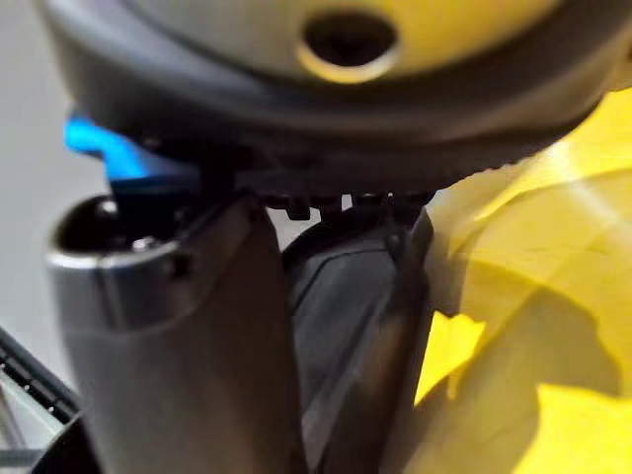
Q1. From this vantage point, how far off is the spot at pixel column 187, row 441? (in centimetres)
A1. 5.6 cm.

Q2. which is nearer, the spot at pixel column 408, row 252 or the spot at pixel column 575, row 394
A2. The spot at pixel column 575, row 394.

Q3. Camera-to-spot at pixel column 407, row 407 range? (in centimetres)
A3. 10.6 cm.

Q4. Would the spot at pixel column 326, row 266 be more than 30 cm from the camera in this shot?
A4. No.

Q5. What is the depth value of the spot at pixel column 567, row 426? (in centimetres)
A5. 8.4 cm.

